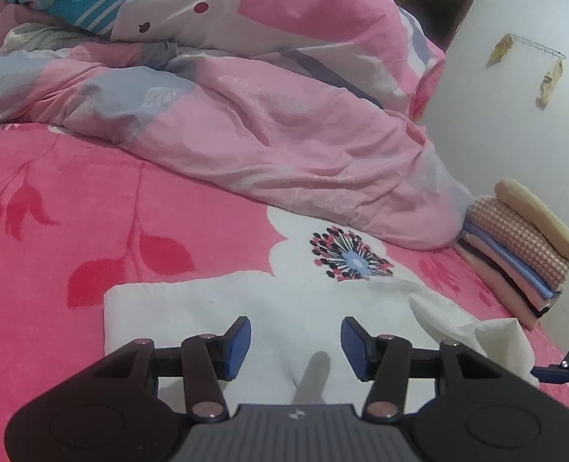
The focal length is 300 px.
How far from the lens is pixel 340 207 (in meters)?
0.413

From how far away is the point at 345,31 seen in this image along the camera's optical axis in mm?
436

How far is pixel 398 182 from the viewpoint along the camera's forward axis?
18.53 inches

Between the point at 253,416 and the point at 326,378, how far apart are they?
0.113 m

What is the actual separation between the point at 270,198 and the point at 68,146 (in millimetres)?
276

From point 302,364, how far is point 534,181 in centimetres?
159.3

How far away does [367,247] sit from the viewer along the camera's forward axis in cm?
40.9

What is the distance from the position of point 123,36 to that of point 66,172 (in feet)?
0.925

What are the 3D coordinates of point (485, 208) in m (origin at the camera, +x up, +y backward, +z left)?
(0.061, -0.561, -0.454)

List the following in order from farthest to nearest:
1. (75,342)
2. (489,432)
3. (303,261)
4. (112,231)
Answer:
(303,261)
(112,231)
(75,342)
(489,432)

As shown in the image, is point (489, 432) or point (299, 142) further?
point (299, 142)

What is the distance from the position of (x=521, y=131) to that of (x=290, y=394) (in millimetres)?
1744

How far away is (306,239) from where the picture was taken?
35.4cm

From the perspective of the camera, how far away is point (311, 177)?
391 millimetres

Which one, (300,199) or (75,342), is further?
(300,199)

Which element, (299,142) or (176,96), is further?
(299,142)

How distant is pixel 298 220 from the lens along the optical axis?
379 millimetres

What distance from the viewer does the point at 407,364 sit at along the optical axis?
0.255 ft

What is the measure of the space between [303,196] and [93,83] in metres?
0.343

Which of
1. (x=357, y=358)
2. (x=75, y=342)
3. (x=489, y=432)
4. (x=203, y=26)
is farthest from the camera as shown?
(x=203, y=26)

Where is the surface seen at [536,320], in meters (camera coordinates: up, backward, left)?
(-0.178, -0.436, -0.535)

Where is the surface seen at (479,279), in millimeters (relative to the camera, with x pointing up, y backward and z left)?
(-103, -559, -441)

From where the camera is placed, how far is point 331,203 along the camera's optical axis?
1.333 feet
